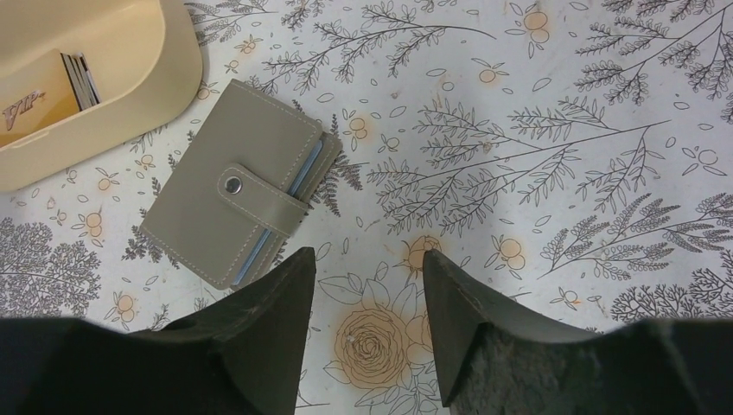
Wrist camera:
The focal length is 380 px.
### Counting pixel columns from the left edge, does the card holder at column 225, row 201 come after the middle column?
no

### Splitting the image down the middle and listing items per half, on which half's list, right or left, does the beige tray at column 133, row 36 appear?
left

